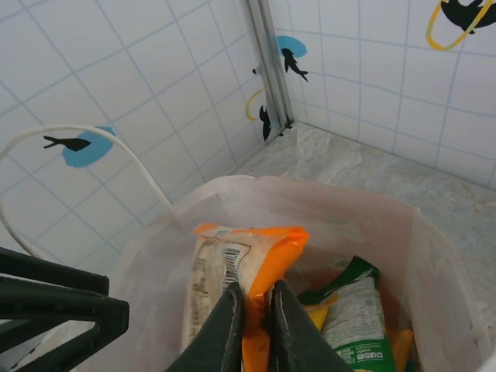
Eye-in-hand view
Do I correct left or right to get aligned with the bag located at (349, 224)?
right

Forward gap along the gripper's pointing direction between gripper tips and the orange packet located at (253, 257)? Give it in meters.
0.006

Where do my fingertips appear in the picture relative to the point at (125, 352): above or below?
above

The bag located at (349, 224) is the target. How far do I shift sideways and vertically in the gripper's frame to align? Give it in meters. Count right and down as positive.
0.069, 0.051

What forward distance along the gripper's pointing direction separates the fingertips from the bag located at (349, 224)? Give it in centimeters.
12.1

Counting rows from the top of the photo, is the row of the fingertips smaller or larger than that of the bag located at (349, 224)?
larger

